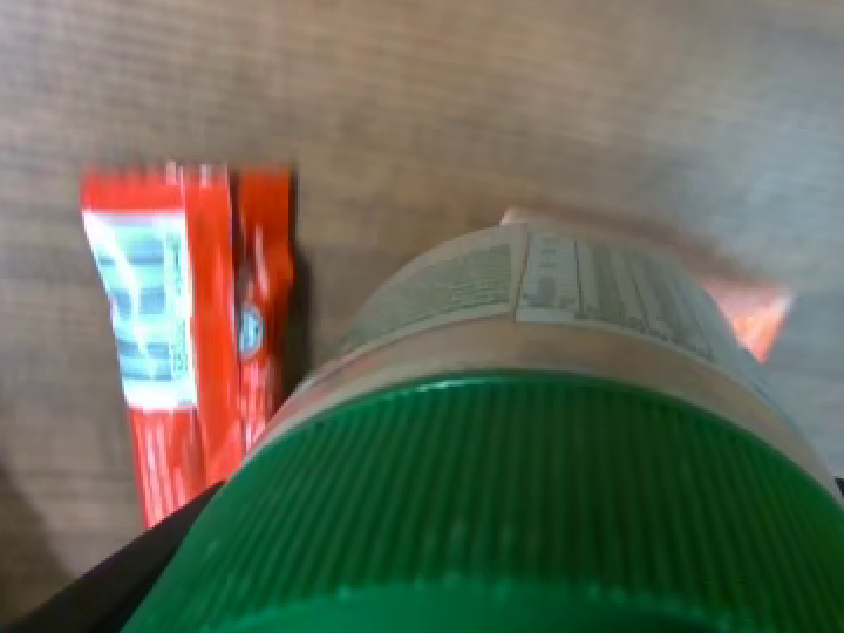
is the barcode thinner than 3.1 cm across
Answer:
Yes.
